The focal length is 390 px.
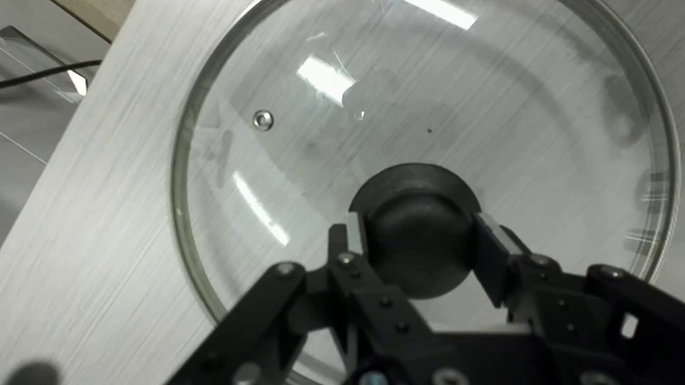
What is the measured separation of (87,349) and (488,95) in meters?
0.32

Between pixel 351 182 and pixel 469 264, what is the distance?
0.10 meters

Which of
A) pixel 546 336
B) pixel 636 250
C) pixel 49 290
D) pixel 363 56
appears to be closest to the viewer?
pixel 546 336

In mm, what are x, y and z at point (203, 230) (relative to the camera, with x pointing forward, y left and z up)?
(251, 90, -23)

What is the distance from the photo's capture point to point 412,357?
78mm

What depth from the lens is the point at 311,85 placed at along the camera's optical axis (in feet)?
0.72

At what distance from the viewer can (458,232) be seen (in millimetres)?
153

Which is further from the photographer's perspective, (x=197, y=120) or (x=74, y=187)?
(x=74, y=187)

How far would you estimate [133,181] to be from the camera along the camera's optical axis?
24.7 cm

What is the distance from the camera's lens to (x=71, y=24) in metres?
0.83

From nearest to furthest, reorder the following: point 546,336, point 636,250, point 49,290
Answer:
point 546,336 → point 636,250 → point 49,290

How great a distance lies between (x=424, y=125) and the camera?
22.5cm

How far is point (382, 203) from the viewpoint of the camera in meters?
0.16

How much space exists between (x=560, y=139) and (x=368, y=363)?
0.19 metres

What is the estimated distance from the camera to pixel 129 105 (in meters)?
0.23

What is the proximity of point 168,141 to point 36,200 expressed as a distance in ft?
0.33

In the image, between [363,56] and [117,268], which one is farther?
[117,268]

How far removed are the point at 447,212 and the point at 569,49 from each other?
12.9cm

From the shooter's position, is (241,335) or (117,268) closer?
(241,335)

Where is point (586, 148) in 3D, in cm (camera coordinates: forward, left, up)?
(22.4, -13.9, 2.6)

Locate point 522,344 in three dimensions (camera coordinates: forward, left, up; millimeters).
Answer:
(94, -43, -36)

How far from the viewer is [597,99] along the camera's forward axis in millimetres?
216

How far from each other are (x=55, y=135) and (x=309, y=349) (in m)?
0.51
